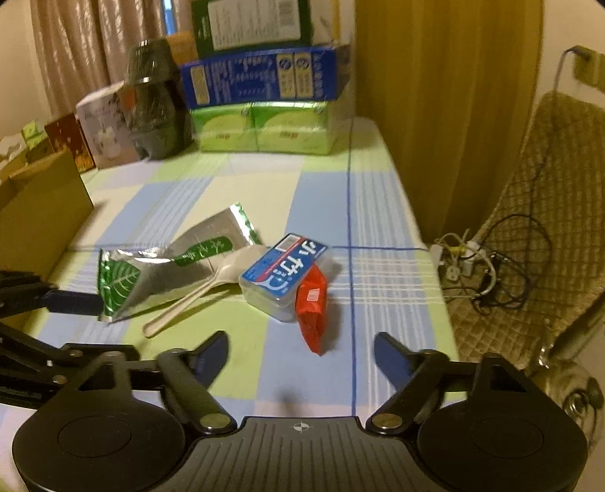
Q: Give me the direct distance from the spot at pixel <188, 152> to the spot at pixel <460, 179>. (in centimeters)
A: 72.2 centimeters
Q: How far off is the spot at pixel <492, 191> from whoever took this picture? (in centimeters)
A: 76.4 centimeters
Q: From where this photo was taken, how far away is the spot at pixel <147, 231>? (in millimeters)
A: 377 millimeters
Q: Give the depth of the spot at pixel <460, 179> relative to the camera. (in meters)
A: 0.750 meters
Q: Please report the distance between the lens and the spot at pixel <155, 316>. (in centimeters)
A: 26.7 centimeters
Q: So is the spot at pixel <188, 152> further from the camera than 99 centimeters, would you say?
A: No
